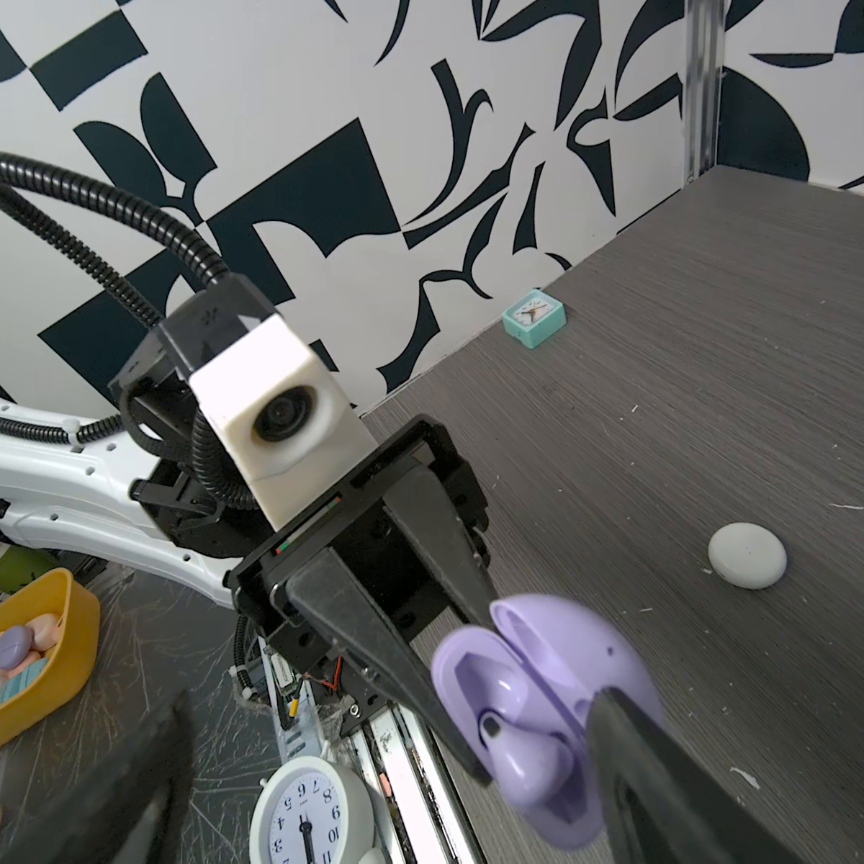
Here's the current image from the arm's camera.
> Up or down, and how much, to bring the fingers in line with the earbud in the wrist camera picture?
1.3 centimetres down
> Quick one: is the earbud leftward of the tool tip?
(a) No
(b) Yes
a
